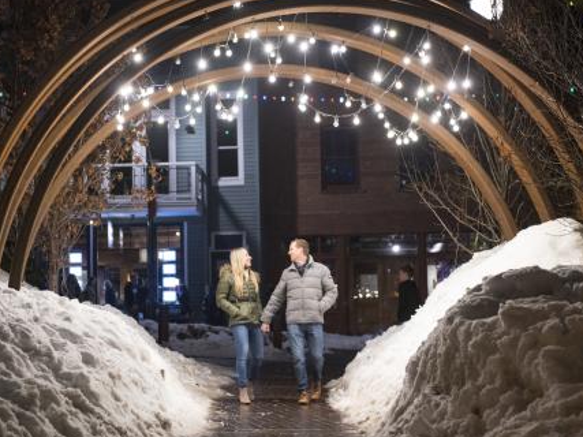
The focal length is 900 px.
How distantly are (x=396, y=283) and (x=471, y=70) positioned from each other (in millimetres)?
8639

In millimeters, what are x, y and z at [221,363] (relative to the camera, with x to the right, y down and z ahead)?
(-1411, 2945, 18274)

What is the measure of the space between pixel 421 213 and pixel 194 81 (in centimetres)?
1671

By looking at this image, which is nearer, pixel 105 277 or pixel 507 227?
pixel 507 227

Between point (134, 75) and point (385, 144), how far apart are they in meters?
18.9

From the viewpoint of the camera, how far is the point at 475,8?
42.2 feet

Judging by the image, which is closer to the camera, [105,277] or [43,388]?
[43,388]

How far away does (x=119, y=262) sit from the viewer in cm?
3182

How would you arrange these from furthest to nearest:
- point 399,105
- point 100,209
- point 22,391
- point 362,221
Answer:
point 362,221 → point 100,209 → point 399,105 → point 22,391

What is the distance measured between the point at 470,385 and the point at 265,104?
24.6m

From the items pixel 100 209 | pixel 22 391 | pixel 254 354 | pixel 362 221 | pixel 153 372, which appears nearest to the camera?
pixel 22 391

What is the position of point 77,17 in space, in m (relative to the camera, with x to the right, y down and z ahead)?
(-4.52, -4.25, 18.90)

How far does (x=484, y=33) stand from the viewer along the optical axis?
11596 mm

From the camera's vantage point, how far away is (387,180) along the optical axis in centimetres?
2967

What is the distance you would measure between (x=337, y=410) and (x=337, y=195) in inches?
735

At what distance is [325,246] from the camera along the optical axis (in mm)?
29867

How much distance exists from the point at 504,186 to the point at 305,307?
6134 millimetres

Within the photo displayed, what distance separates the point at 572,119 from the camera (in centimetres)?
1097

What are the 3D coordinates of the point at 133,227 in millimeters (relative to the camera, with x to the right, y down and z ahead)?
(-5603, 314, 31776)

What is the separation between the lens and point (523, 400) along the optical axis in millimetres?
5819

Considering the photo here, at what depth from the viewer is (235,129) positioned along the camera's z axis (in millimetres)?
30454

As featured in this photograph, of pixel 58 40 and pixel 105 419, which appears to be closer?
pixel 105 419

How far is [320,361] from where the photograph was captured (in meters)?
12.3
